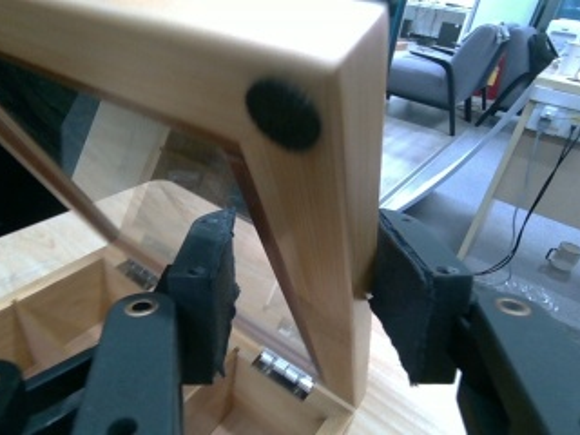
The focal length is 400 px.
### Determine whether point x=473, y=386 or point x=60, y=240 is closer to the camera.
point x=473, y=386

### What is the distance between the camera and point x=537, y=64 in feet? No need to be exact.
10

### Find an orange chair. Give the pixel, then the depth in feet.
No orange chair in this image.

